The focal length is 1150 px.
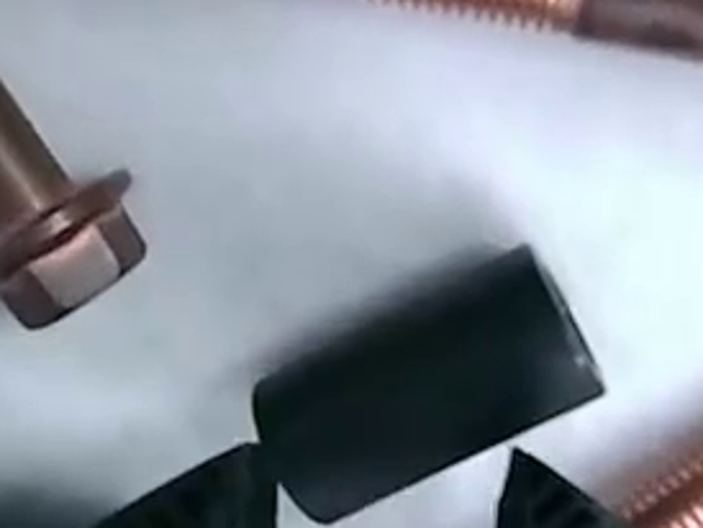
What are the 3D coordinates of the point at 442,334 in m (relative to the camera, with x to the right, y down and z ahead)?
(0.010, 0.008, 0.124)

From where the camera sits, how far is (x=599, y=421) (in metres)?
0.132

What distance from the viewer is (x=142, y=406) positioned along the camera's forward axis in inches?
5.31

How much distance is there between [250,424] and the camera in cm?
13.5

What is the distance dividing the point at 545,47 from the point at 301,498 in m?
0.056

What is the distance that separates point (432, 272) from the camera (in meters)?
0.128

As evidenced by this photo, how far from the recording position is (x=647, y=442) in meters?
0.133

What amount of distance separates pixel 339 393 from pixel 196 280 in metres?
0.021

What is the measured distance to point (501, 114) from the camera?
0.122 m

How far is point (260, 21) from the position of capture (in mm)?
121

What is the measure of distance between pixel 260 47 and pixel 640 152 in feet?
0.135

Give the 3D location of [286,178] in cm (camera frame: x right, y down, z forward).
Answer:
(-0.7, -0.9, 12.5)

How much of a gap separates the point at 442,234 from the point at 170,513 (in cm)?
4.2

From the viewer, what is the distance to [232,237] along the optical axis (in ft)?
0.419

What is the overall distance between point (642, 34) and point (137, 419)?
71 millimetres

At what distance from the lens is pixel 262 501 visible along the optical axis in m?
0.126

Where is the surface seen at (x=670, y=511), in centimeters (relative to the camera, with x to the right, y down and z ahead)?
(3.6, 2.8, 12.9)

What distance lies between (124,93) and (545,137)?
0.045 meters
